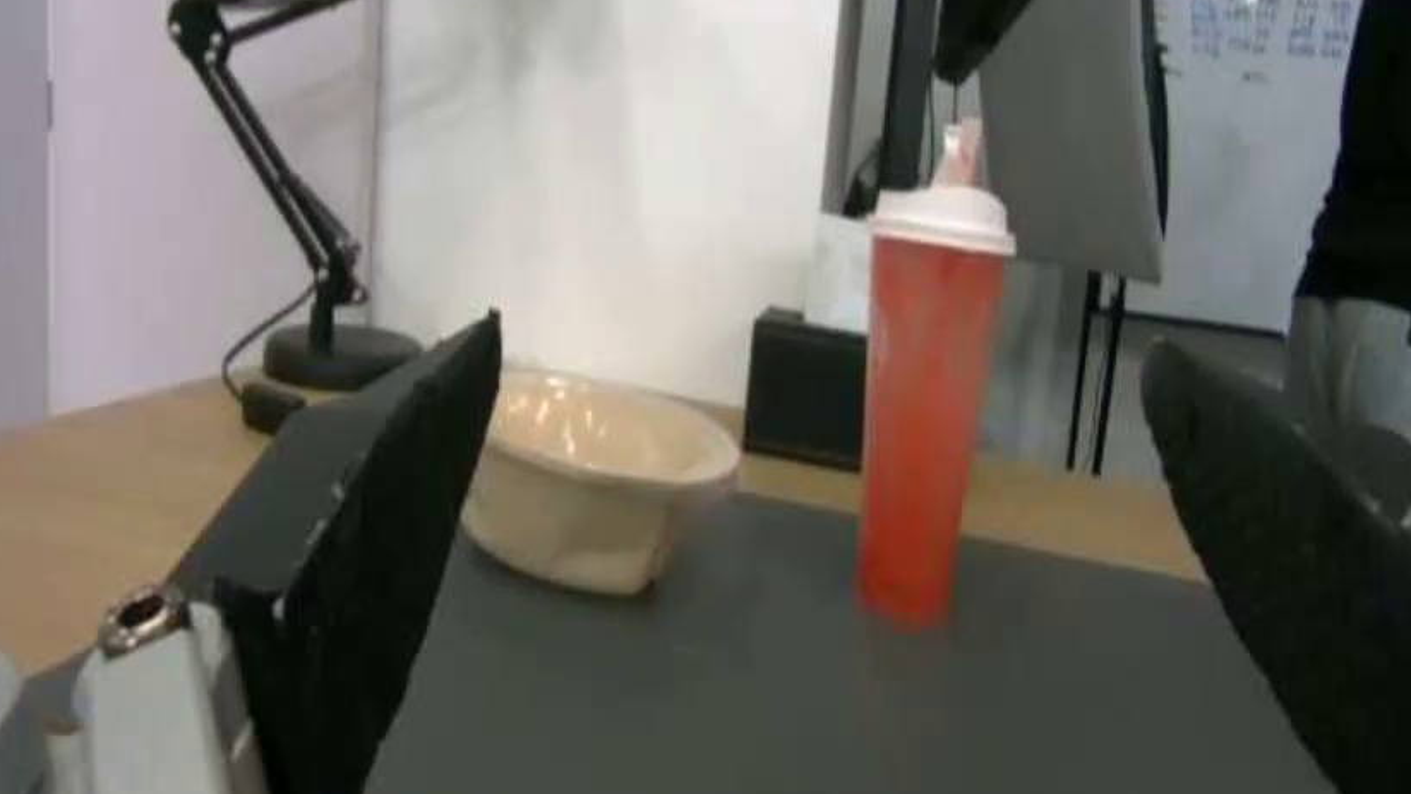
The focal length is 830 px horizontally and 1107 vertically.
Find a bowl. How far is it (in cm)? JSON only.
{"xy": [594, 475], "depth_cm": 42.4}
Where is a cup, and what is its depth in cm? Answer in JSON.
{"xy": [930, 419], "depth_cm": 47.1}
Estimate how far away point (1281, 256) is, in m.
2.576
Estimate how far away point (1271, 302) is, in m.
2.589
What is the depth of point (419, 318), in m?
0.996
